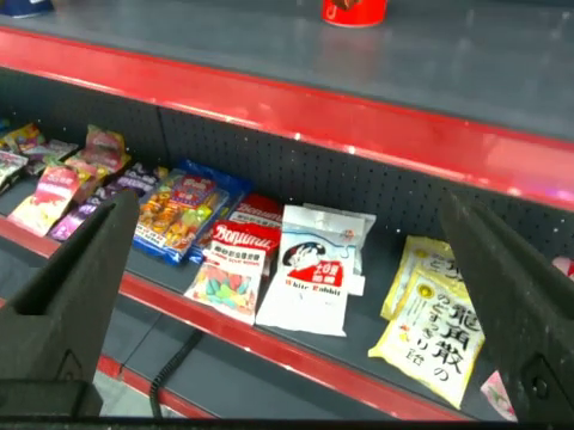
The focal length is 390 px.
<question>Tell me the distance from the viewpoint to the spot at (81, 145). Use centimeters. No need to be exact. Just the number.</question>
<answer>97</answer>
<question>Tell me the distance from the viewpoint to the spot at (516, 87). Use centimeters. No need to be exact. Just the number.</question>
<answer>30</answer>
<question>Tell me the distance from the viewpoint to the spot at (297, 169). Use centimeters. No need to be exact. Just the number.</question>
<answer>76</answer>
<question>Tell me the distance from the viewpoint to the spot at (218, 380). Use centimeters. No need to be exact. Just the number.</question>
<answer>94</answer>
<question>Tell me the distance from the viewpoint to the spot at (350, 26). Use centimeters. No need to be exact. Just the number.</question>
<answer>39</answer>
